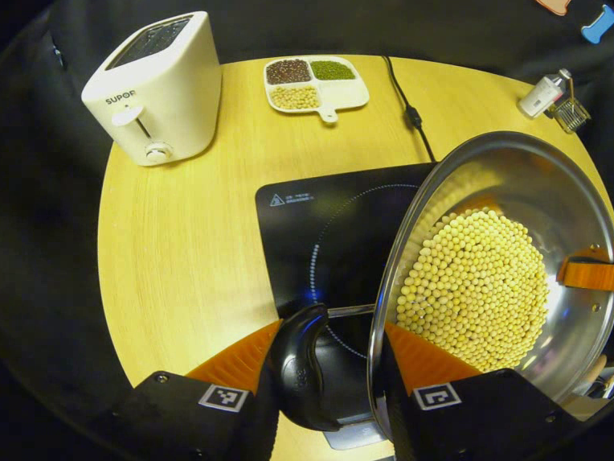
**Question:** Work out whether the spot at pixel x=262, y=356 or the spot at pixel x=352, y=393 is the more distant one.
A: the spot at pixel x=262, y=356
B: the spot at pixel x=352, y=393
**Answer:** B

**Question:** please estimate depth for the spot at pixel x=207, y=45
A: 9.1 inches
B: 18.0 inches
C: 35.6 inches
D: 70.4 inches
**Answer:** A

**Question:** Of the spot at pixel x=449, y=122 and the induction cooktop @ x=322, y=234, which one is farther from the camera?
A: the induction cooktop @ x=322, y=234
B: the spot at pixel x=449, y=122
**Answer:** B

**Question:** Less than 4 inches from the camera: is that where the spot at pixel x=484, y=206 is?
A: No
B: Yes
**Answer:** A

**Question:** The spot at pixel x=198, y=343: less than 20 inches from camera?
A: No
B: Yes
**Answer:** B

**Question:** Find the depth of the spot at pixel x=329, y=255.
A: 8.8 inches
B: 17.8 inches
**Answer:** A

